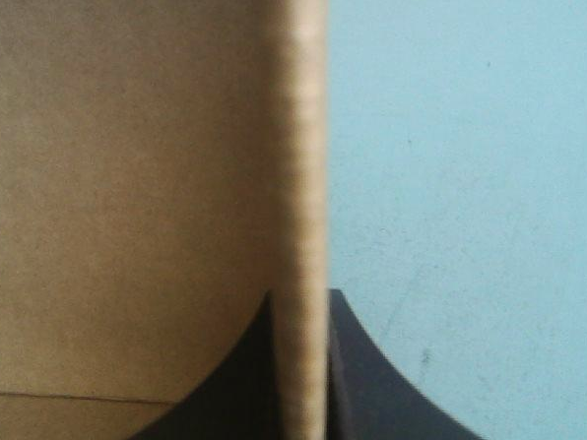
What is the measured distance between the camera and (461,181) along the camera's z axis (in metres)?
0.342

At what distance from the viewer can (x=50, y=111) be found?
0.516 feet

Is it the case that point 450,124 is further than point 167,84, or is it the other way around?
point 450,124

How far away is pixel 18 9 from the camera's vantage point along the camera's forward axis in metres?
0.150

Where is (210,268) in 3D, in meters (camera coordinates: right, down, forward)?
(-0.029, 0.017, 0.169)

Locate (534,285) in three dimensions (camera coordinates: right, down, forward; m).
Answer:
(0.165, 0.045, 0.337)

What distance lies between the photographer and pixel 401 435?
6.5 centimetres

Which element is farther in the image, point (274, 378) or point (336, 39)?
point (336, 39)

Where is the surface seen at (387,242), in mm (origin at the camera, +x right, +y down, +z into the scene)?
(64, 15, 330)

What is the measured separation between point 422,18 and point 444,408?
0.899ft

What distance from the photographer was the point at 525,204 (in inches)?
13.57

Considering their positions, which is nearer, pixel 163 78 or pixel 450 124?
pixel 163 78

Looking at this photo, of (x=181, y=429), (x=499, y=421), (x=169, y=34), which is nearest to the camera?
(x=181, y=429)

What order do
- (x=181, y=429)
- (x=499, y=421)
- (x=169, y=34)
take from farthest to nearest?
(x=499, y=421), (x=169, y=34), (x=181, y=429)

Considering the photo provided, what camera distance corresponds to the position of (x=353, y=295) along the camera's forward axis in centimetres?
32.2

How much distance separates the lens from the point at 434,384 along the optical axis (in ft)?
1.049

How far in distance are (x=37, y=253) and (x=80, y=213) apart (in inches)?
0.84

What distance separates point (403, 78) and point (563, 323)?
202 millimetres

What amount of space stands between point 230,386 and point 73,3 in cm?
13.1

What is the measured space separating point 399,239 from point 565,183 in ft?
0.432

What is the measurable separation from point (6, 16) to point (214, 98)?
69 millimetres

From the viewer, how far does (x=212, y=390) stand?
7.8 cm

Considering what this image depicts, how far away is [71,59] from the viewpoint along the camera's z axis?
153 mm
